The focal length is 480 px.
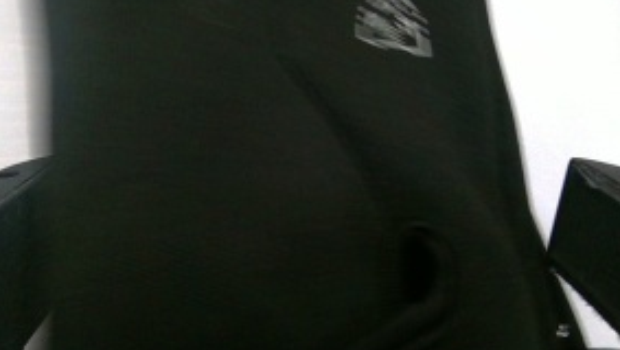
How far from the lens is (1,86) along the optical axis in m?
0.105

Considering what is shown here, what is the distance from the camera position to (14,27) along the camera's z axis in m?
0.106

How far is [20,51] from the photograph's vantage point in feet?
0.342

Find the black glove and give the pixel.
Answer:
(279, 195)

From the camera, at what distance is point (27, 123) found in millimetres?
99
